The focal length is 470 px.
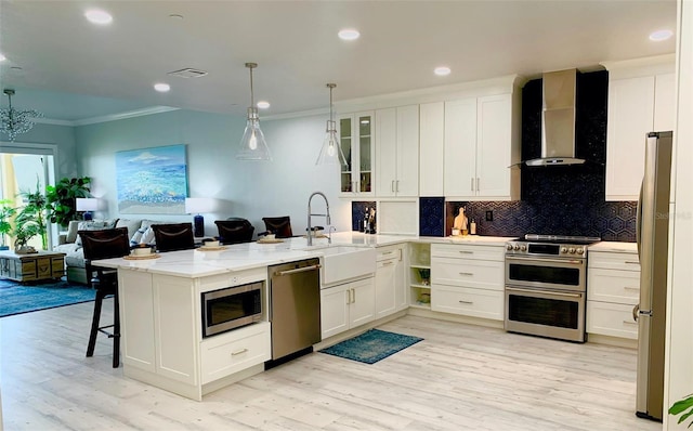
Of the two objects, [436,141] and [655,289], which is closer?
[655,289]

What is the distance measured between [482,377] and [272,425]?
170 centimetres

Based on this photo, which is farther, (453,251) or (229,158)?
(229,158)

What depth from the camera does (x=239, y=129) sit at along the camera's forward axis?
25.3 feet

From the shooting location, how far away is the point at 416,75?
188 inches

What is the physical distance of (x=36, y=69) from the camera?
428 cm

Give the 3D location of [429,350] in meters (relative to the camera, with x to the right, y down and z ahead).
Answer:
(0.77, 1.25, 4.38)

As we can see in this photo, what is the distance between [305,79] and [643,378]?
3857mm

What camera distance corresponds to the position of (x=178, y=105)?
6207 millimetres

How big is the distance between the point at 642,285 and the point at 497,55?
2.22m

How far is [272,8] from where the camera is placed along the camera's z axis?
9.85ft

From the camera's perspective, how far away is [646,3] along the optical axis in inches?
117

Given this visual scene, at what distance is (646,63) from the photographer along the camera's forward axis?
4281 millimetres

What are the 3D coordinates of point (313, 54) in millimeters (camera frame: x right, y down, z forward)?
(-280, -1362, 4008)

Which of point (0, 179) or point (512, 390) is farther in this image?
point (0, 179)

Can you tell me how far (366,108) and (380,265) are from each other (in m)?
2.06

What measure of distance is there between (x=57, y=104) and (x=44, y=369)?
6034mm

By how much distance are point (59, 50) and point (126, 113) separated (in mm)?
6052

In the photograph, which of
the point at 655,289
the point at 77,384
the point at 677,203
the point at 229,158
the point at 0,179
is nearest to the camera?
the point at 677,203

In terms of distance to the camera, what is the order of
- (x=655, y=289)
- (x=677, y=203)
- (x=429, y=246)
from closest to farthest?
(x=677, y=203) → (x=655, y=289) → (x=429, y=246)

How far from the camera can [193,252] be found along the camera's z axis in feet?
14.0

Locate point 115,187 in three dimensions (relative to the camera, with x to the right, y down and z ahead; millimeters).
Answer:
(-4866, -581, 9961)

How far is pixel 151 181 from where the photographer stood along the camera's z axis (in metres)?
9.07
